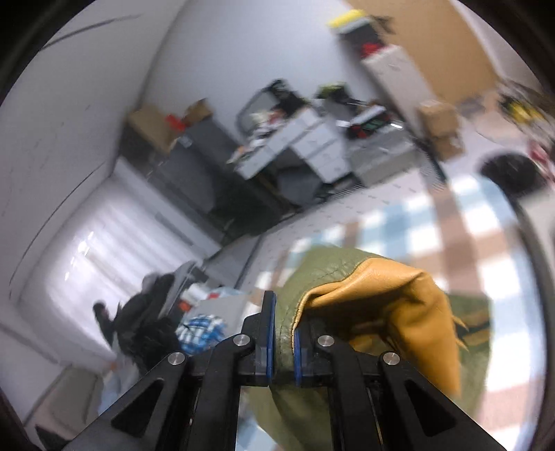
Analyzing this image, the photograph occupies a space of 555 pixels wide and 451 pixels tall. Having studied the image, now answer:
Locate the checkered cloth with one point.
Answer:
(486, 222)

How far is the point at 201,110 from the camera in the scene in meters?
1.78

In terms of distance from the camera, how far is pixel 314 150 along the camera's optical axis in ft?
5.03

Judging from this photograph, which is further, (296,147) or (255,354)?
(296,147)

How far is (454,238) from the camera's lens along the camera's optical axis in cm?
29.6

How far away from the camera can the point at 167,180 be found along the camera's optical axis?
221.5cm

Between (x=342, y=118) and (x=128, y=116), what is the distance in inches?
90.16

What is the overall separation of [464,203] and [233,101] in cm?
207.3

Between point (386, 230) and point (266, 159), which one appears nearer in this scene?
point (386, 230)

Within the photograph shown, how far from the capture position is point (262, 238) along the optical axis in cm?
224.5

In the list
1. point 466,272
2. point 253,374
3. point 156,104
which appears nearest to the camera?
point 253,374

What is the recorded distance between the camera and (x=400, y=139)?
3.326 feet

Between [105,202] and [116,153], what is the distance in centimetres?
76.2

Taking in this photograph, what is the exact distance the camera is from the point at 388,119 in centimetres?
98.3

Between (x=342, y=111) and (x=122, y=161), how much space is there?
9.181ft

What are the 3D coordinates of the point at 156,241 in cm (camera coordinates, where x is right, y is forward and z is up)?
(-191.8, 280.1, -4.8)

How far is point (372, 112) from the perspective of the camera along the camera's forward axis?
3.335 ft

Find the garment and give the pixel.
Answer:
(312,409)

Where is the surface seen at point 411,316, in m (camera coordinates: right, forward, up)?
(0.075, 0.104, -0.046)
